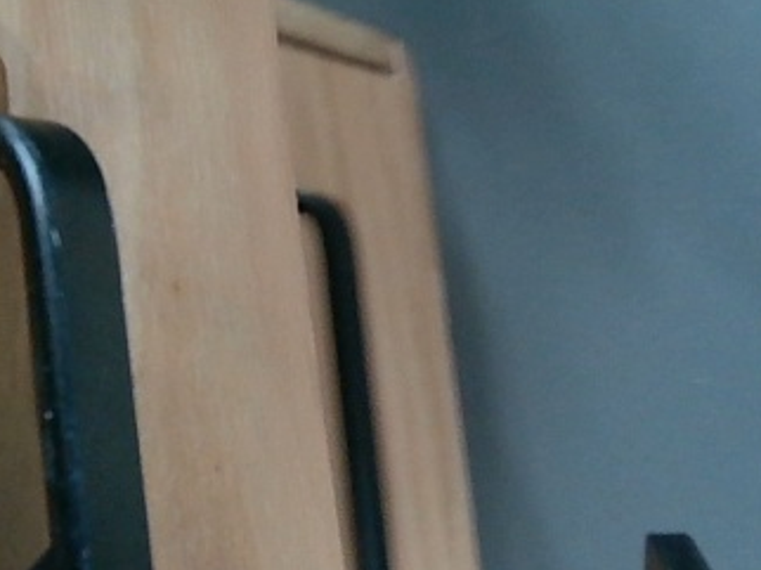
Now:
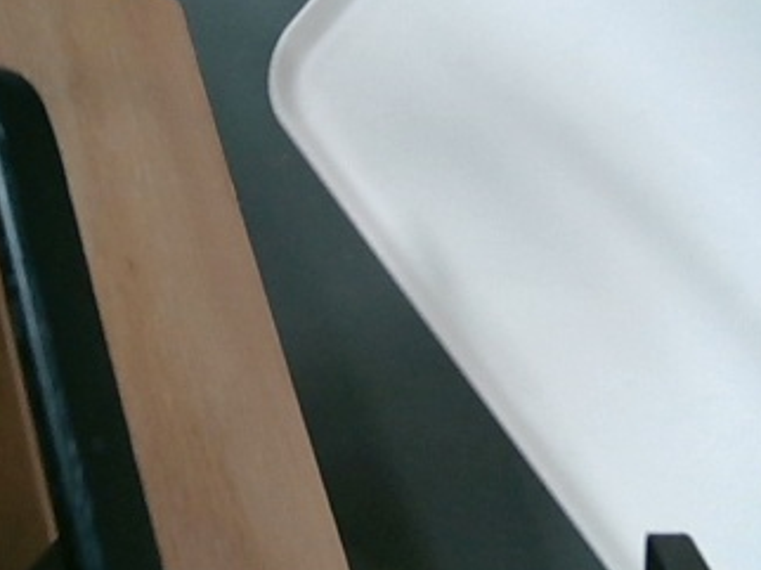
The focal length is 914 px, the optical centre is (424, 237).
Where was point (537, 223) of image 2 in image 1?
out of view
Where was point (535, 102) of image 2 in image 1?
out of view
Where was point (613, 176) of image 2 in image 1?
out of view
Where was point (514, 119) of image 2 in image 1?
out of view
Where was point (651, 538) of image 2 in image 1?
on the gripper
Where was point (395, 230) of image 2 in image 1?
out of view
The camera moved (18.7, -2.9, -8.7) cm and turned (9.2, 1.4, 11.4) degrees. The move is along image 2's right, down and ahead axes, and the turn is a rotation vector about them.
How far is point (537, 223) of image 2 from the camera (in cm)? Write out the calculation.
In image 1: out of view, so can't triangulate
Depth ≈ 37.6 cm
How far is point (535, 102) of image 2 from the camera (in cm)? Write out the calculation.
In image 1: out of view, so can't triangulate
Depth ≈ 37.8 cm
